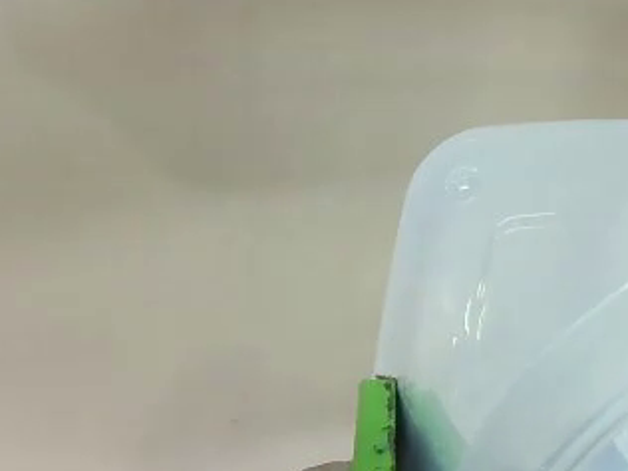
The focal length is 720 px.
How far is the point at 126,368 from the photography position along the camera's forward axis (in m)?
0.321

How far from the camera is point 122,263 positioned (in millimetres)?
295

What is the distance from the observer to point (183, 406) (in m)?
0.341

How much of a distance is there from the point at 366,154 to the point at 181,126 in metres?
0.080

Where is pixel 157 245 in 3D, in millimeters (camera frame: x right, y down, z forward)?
(-65, 4, 297)

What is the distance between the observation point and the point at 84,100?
259 mm

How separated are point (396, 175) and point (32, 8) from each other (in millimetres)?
167

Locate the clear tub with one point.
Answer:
(605,148)

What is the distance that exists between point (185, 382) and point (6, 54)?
0.171 m

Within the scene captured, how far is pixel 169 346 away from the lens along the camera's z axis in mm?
322

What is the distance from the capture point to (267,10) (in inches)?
10.38

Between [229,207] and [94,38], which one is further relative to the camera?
[229,207]

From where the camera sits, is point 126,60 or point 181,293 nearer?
point 126,60

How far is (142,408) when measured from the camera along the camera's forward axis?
1.096 ft

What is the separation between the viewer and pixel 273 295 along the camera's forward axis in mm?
326

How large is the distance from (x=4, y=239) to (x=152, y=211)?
0.062 m

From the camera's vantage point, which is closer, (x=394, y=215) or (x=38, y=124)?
(x=38, y=124)

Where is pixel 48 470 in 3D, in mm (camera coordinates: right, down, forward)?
(-136, 117, 335)
